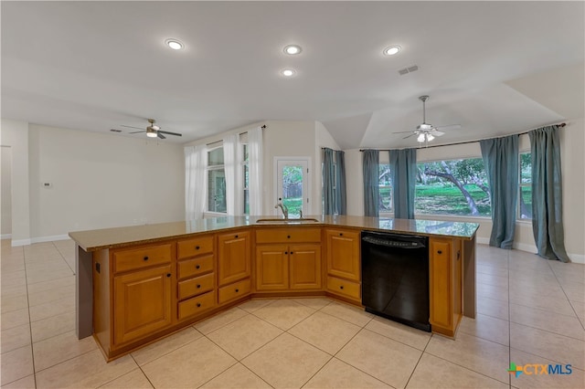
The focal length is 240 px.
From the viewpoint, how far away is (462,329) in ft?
7.23

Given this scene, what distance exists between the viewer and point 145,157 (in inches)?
279

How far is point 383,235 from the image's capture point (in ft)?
7.63

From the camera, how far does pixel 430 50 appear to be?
8.74 feet

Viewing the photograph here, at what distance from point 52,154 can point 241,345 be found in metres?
6.79

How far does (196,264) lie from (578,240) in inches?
234

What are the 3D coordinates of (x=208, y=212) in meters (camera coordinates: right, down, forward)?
(-2.39, 0.51, 7.00)

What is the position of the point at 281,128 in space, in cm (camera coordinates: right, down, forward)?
(-24, -141, 522)

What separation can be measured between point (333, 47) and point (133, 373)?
3.30 m

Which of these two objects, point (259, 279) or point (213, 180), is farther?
point (213, 180)

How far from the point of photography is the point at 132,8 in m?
2.02

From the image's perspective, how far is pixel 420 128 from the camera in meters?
3.96

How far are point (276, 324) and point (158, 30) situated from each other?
2.97 meters

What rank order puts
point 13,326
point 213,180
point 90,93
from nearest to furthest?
1. point 13,326
2. point 90,93
3. point 213,180

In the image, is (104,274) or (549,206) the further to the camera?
(549,206)

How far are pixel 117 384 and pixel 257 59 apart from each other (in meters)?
3.15

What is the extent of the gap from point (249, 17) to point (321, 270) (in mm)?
2606

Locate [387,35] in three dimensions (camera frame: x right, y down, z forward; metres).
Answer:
(0.92, -1.56, 2.39)

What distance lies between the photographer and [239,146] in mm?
5812

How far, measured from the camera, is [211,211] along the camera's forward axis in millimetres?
7016

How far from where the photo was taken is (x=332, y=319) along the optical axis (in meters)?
2.38

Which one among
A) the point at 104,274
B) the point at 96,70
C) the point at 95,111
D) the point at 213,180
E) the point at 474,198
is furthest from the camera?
the point at 213,180
